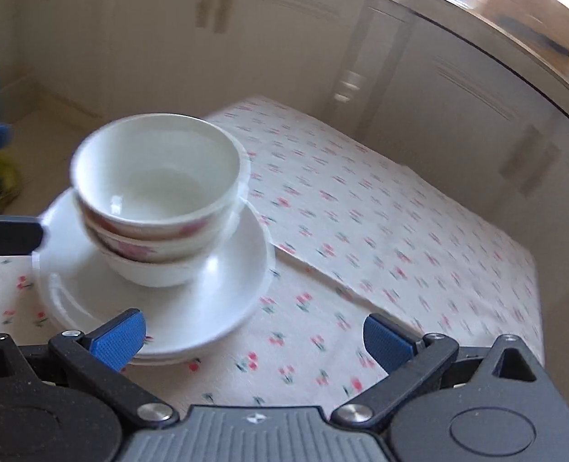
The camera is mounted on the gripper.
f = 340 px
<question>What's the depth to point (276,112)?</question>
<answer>about 0.536 m</answer>
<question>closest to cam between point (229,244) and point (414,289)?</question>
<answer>point (229,244)</answer>
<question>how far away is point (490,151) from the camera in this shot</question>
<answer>about 0.646 m</answer>
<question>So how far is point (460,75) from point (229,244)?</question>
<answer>about 0.619 m</answer>
